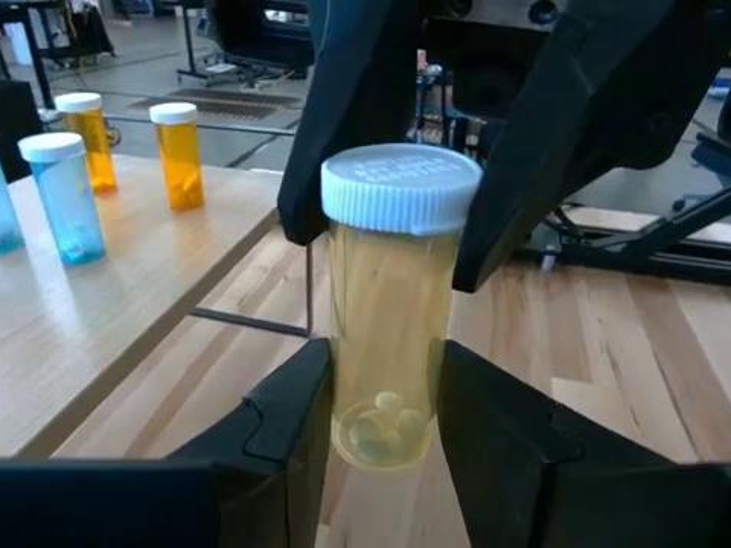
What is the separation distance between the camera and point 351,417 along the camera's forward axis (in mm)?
101

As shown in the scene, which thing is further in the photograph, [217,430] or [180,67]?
[180,67]

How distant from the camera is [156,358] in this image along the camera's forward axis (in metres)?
0.40

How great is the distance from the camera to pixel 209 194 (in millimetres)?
332

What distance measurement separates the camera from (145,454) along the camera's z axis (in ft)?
1.05

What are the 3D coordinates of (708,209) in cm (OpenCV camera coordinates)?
(34.2, -6.4, 50.2)

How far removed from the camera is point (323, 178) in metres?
0.09

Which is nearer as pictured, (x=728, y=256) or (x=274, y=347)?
(x=274, y=347)

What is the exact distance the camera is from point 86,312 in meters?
0.21

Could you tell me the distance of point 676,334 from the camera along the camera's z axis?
18.04 inches

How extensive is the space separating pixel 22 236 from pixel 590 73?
0.941ft

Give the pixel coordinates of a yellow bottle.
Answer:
[389,306]

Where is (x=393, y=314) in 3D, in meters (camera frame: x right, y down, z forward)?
(0.005, 0.007, 0.092)

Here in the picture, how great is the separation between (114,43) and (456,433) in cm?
630.4

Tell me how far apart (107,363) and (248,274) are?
13.57 inches

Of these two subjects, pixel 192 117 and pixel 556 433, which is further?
pixel 192 117

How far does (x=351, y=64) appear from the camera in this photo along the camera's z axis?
0.340 feet

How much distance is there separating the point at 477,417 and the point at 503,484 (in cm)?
1.1
